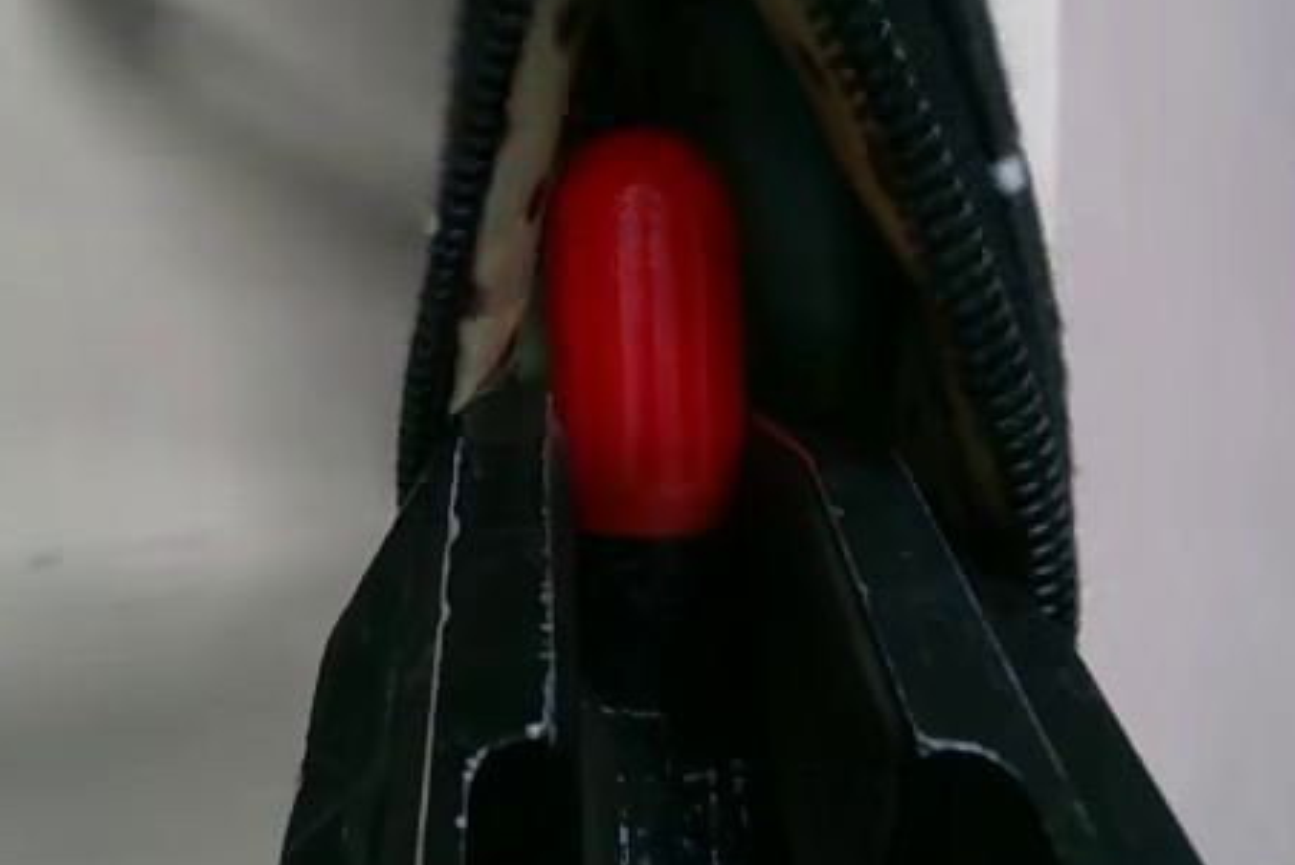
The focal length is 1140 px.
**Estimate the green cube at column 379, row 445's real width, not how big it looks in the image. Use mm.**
Green cube not visible

**Give a pixel on a red marker, and its distance along the optical axis in mm.**
column 641, row 329, 86 mm

